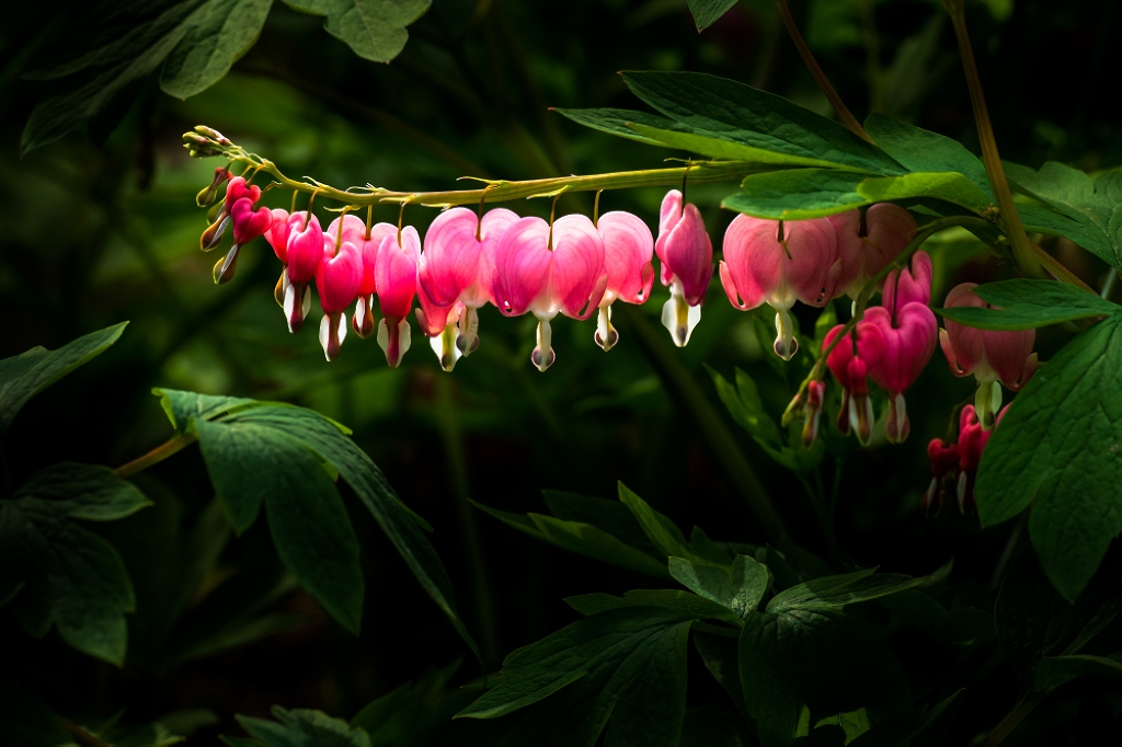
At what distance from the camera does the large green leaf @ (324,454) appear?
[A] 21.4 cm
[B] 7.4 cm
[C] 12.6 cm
[A]
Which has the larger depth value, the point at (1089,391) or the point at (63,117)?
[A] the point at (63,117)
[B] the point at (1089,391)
[A]
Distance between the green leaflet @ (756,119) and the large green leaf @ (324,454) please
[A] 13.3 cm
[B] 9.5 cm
[B]
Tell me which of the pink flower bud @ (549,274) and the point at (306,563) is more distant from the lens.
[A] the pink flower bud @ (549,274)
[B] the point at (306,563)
[A]
